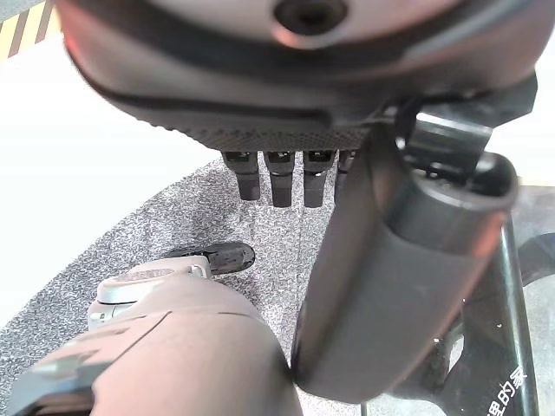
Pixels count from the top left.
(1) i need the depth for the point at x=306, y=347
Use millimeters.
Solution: About 90 mm.
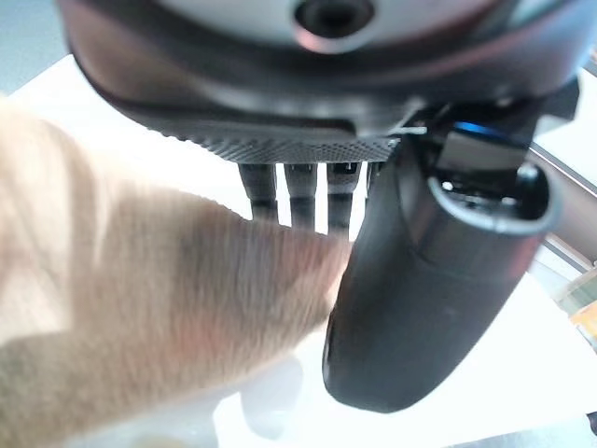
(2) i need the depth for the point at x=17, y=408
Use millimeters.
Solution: About 90 mm.
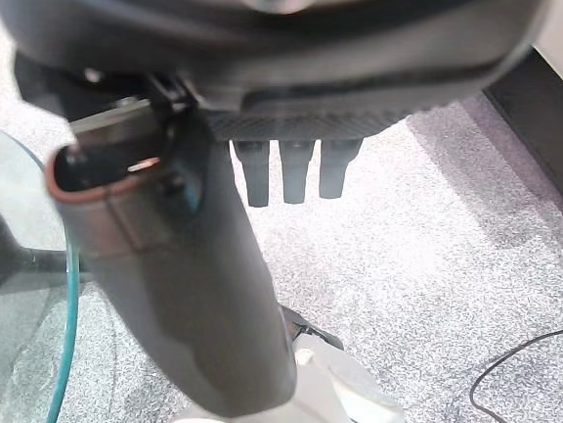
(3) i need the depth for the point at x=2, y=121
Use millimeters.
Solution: About 689 mm.
